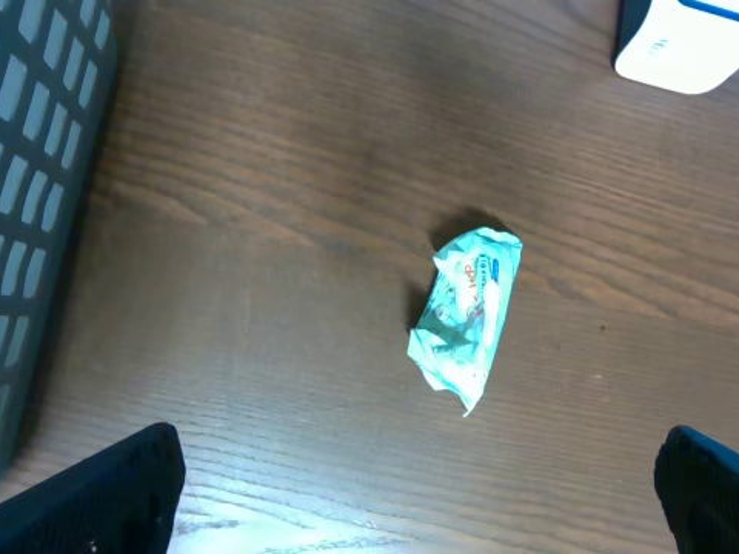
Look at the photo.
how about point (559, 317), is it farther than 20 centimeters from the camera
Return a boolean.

true

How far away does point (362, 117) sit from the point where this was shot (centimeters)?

36.5

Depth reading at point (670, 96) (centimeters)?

38.9

